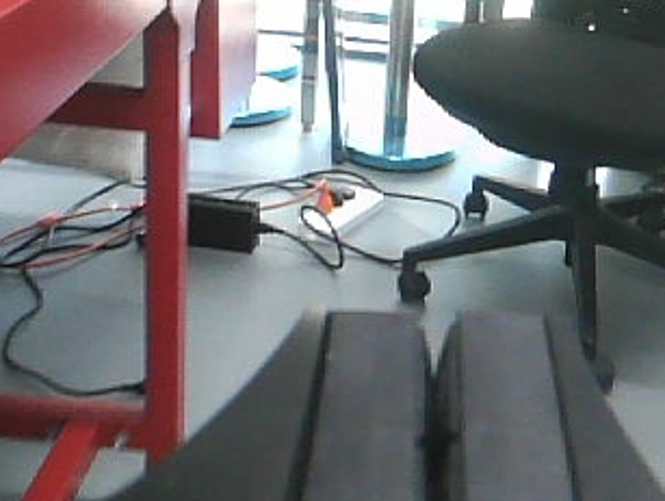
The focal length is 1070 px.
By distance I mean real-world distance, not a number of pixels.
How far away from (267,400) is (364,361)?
11mm

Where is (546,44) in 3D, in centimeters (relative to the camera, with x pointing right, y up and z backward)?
(38.4, 36.9, -187.4)

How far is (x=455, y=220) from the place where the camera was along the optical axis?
2.293 meters

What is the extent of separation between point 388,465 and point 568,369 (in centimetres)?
2.5

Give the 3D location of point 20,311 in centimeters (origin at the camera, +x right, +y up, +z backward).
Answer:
(-52.4, -9.9, -187.4)

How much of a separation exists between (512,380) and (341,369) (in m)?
0.016

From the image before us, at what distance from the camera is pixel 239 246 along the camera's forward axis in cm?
210.0

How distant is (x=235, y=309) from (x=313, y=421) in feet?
5.966

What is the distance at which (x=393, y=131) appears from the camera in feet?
8.403

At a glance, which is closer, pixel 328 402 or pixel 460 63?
pixel 328 402

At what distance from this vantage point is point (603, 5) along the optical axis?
6.587 ft

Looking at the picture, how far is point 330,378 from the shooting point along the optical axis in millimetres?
102

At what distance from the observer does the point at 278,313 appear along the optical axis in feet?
6.201

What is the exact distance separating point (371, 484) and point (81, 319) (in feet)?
5.963

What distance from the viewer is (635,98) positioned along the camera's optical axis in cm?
165.4

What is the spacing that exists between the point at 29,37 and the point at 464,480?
2.223 ft

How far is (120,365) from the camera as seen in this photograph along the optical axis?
5.688 feet

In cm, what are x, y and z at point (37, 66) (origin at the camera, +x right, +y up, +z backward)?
(-20.1, 12.7, -74.2)

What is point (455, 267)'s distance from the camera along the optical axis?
6.900 ft
